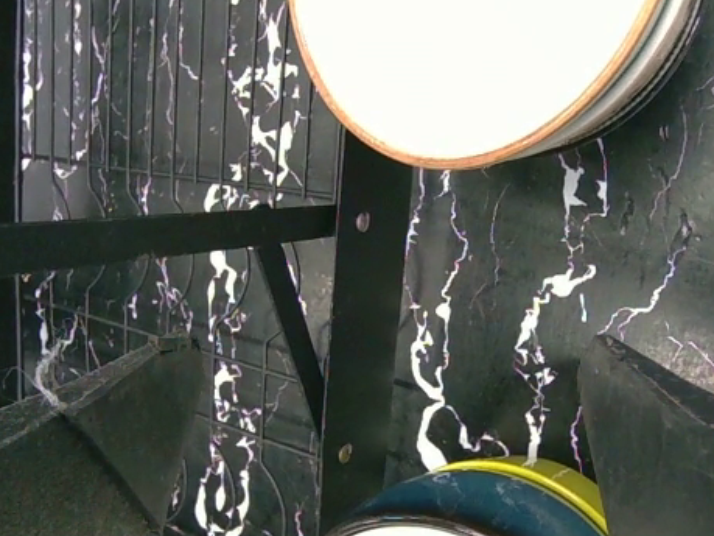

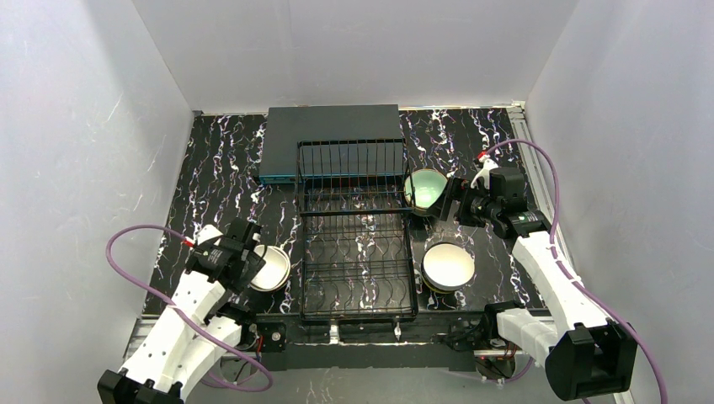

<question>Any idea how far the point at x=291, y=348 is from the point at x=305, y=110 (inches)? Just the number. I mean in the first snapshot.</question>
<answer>5.4</answer>
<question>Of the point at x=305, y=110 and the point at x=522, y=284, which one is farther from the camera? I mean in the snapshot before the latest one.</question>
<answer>point at x=305, y=110</answer>
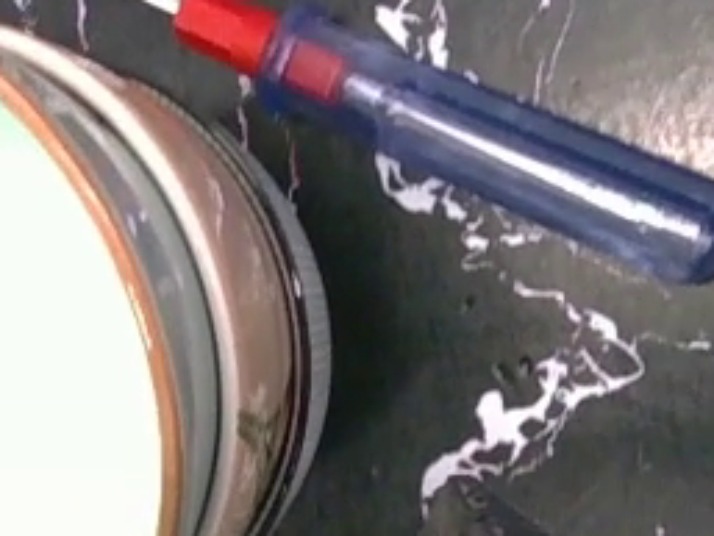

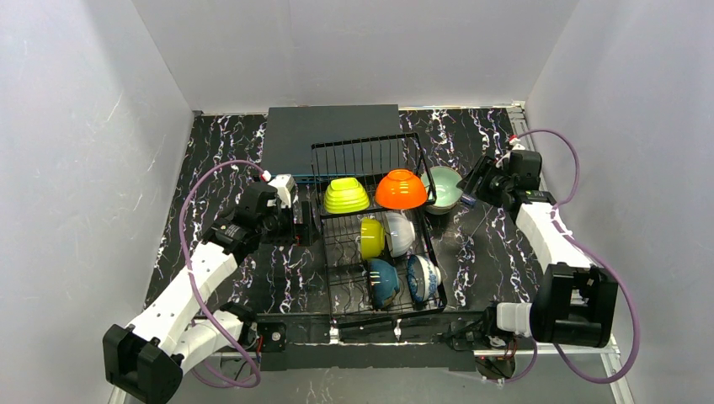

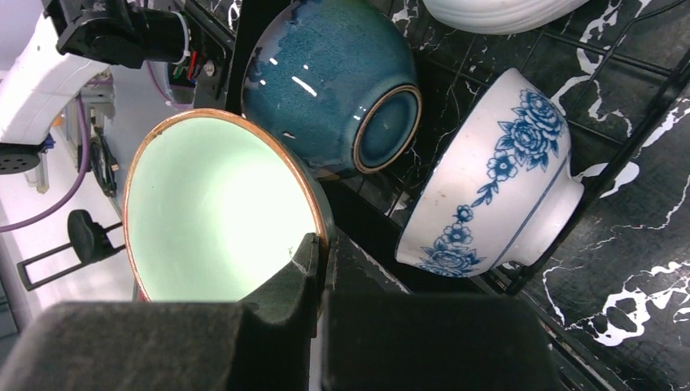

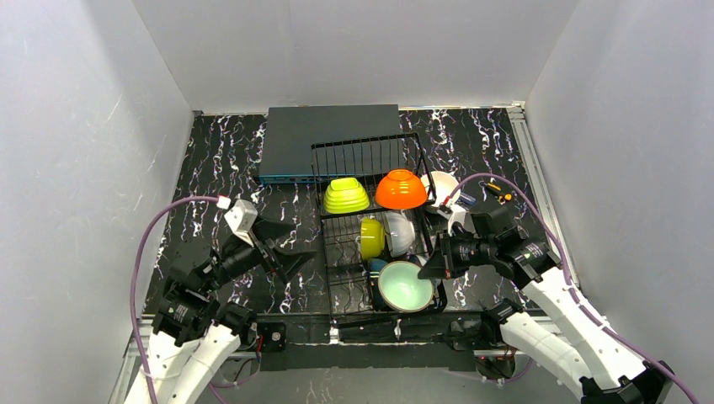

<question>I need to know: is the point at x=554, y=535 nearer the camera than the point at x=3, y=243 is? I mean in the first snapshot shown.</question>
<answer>no</answer>
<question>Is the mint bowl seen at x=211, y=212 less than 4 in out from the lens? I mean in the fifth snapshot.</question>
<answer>no</answer>
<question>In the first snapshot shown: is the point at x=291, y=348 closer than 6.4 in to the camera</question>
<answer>no</answer>
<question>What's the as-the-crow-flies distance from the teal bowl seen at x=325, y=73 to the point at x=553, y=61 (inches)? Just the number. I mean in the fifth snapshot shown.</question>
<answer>5.5</answer>
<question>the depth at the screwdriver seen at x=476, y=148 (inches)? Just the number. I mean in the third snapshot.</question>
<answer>9.1</answer>
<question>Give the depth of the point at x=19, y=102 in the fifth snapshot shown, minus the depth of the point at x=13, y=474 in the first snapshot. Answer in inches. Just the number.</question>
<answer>13.4</answer>
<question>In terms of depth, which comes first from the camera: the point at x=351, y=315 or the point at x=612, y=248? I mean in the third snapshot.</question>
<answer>point at x=612, y=248</answer>
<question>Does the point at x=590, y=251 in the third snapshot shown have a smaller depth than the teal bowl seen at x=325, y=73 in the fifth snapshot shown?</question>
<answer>no</answer>
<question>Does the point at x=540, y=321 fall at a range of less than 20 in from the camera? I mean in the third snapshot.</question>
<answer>yes</answer>
